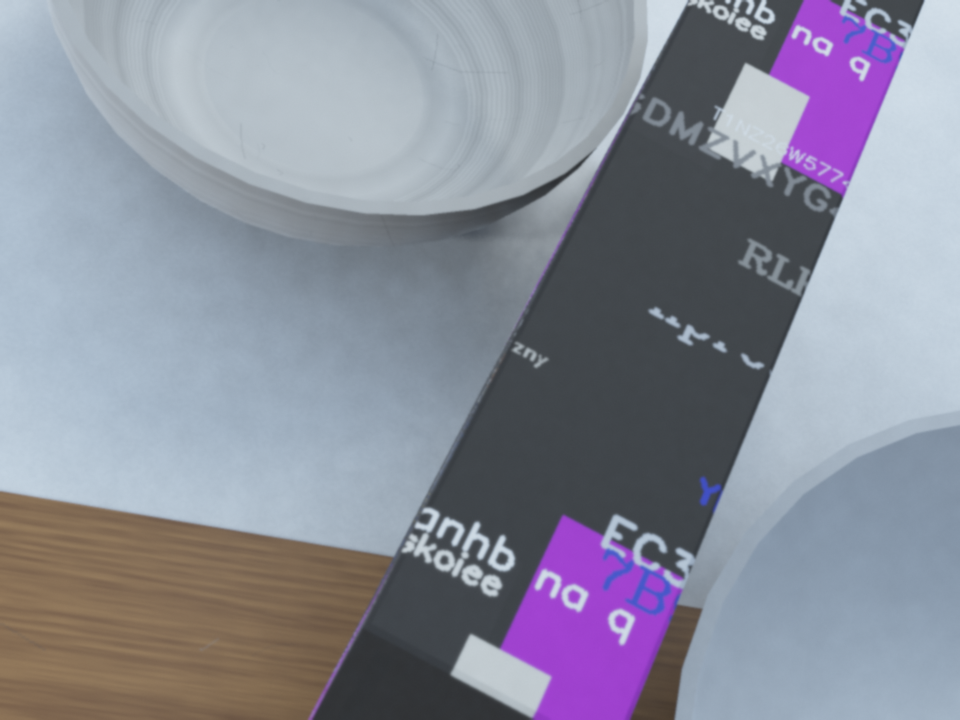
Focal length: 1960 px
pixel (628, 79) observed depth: 40.2 cm
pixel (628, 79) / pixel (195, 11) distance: 10.0 cm
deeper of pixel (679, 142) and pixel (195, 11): pixel (195, 11)
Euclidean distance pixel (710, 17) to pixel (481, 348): 9.6 cm
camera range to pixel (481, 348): 41.2 cm
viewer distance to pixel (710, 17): 34.7 cm
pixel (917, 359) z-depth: 44.2 cm
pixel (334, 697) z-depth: 28.9 cm
